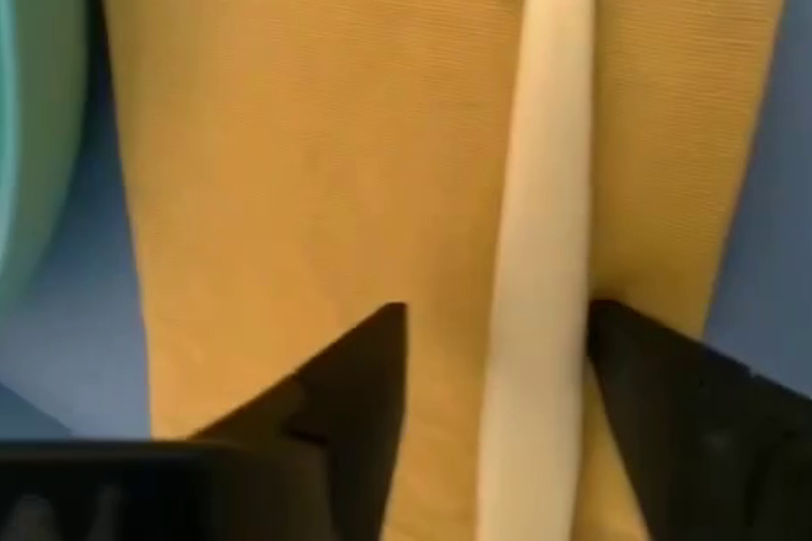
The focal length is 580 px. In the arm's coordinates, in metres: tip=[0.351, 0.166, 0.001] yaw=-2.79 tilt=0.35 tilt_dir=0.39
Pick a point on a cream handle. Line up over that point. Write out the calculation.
Cream handle: at (539, 259)
Spot straight below the gripper: (499, 322)
Error right in the picture ≈ 0.009 m
Error up in the picture ≈ 0.020 m
Picture right, in the arm's axes = (cos(yaw), sin(yaw)) = (cos(-2.79), sin(-2.79)) = (-0.939, -0.344)
Picture up, in the arm's axes = (-sin(yaw), cos(yaw)) = (0.344, -0.939)
Move = error right × picture right + error up × picture up = 0.009 × (-0.939, -0.344) + 0.020 × (0.344, -0.939) = (-0.002, -0.022) m
Target = tip + move = (0.351, 0.166) + (-0.002, -0.022) = (0.349, 0.144) m
Length of the move = √((-0.002)² + (-0.022)²) = 0.022 m
Lined up to begin with (within 0.02 m)? 0.022 ≥ 0.02, so no
